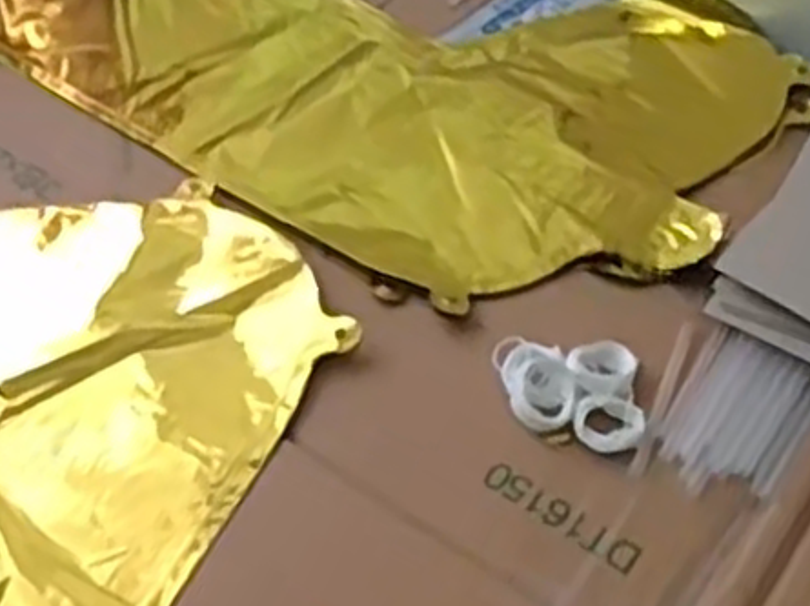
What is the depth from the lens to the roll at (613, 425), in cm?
46.5
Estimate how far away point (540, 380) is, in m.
0.473
